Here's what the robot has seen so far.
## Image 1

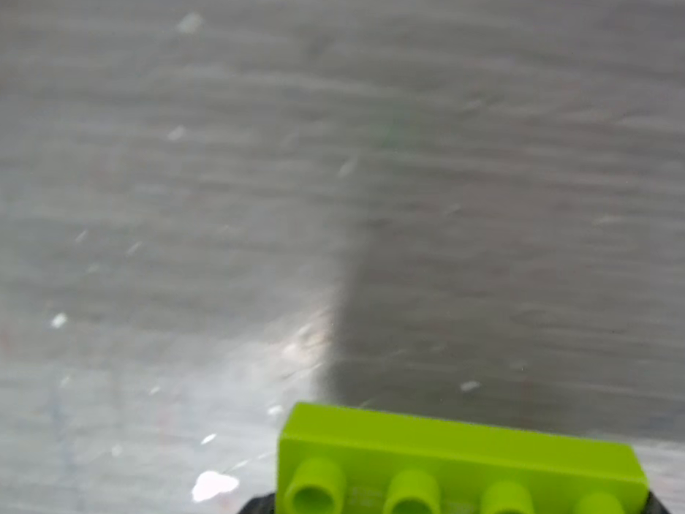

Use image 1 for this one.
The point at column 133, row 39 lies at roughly 10.1 cm from the camera.
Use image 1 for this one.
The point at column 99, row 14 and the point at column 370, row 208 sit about 5.8 cm from each other.
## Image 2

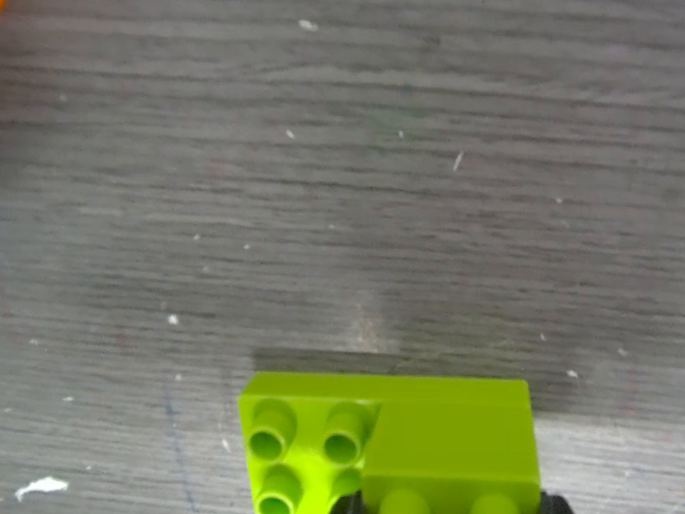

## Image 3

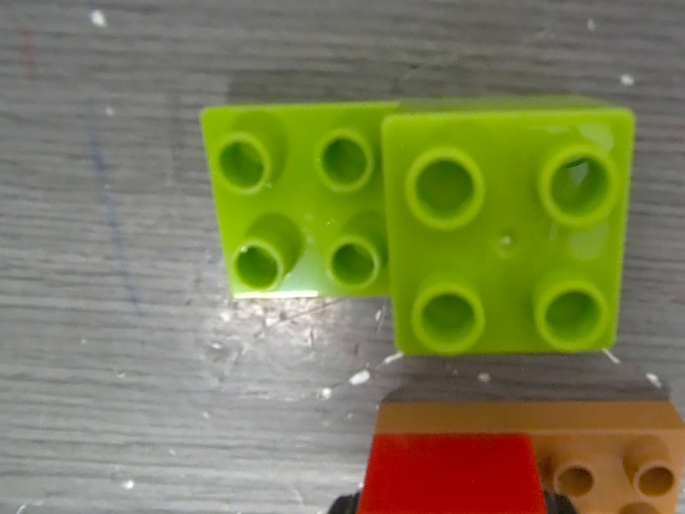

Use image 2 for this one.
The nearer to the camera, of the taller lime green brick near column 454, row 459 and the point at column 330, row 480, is the taller lime green brick near column 454, row 459.
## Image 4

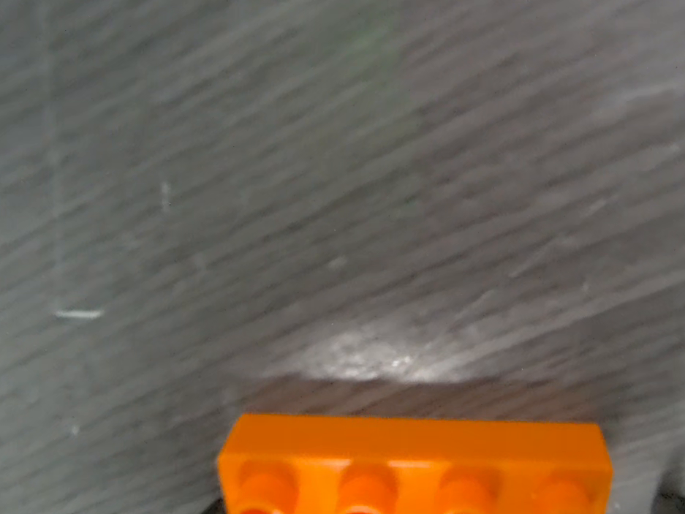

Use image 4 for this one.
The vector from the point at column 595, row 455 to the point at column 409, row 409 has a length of 3.0 cm.
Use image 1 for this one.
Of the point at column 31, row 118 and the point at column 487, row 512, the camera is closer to the point at column 487, row 512.
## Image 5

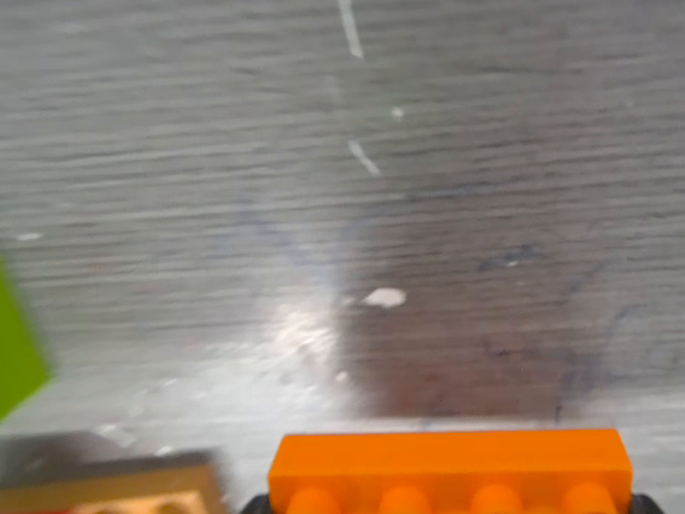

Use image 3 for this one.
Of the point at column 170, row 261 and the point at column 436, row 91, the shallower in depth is the point at column 436, row 91.
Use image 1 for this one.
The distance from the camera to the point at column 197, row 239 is 11.1 cm.
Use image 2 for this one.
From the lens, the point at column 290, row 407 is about 10.9 cm away.
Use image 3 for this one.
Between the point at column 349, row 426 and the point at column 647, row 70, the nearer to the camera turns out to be the point at column 647, row 70.
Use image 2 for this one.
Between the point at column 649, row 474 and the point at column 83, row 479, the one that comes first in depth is the point at column 649, row 474.
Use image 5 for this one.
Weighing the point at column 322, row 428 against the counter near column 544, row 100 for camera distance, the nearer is the counter near column 544, row 100.
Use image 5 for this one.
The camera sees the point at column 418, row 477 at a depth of 8.3 cm.
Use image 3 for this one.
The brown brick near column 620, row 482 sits 8.4 cm from the camera.
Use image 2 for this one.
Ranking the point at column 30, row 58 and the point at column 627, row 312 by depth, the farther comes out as the point at column 30, row 58.
